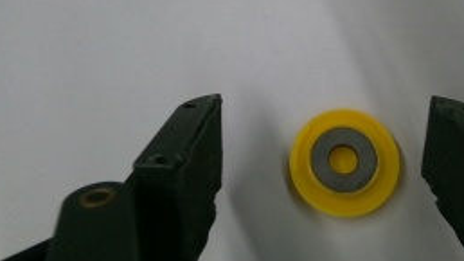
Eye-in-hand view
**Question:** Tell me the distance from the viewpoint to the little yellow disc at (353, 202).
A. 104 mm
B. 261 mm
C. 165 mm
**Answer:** A.

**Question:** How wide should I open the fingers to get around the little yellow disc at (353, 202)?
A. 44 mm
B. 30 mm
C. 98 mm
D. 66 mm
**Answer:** B.

